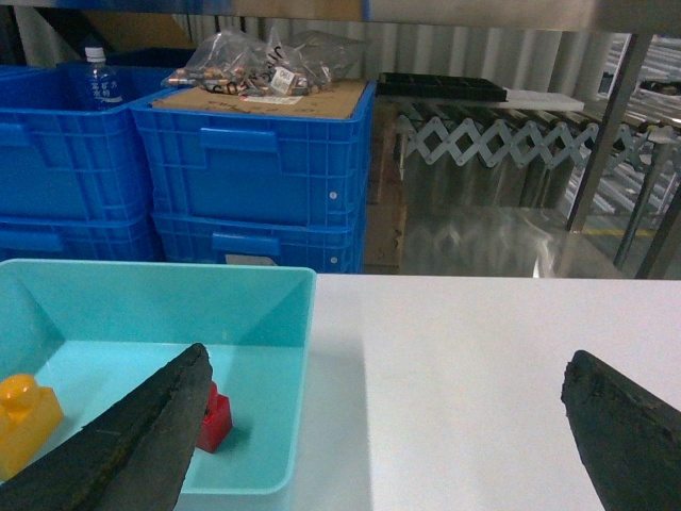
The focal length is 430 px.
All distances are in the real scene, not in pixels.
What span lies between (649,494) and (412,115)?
1577mm

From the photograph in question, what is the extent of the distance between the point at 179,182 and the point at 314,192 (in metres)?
0.201

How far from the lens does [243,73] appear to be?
761mm

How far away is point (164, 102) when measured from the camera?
61.3 centimetres

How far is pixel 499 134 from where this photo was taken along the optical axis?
4.922 feet

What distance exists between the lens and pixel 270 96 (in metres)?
0.758

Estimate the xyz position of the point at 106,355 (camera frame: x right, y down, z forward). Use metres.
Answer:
(-0.252, 0.094, 0.454)

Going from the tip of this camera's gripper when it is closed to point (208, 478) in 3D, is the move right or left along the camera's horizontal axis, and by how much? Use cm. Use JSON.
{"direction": "left", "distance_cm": 11.7}

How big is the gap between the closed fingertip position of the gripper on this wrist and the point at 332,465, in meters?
0.294

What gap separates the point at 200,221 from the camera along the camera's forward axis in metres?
0.651

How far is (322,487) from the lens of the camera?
341mm

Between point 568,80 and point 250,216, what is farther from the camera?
point 568,80

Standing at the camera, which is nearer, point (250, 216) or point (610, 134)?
point (250, 216)

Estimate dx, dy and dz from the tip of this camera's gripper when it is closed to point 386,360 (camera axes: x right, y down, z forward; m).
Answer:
(0.037, 0.081, 0.369)

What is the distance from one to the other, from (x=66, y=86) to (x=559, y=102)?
1.610m

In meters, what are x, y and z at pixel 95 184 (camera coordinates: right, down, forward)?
(-0.349, -0.114, 0.598)

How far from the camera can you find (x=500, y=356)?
0.488 meters

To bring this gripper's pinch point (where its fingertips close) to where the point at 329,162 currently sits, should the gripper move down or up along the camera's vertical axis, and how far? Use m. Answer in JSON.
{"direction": "up", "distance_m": 0.167}

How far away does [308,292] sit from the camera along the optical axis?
1.424ft

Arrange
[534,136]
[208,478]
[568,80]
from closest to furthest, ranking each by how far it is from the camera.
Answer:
[208,478] → [534,136] → [568,80]

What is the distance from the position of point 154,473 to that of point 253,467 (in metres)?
0.302

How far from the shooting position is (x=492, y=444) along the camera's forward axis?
38.4 cm

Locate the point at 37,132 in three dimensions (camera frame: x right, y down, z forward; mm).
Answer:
(-402, -175, 560)

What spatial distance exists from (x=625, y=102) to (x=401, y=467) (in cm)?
126.7

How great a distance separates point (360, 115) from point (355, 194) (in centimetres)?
11.8

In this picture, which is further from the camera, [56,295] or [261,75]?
[261,75]

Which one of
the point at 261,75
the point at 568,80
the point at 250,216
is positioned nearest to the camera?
the point at 250,216
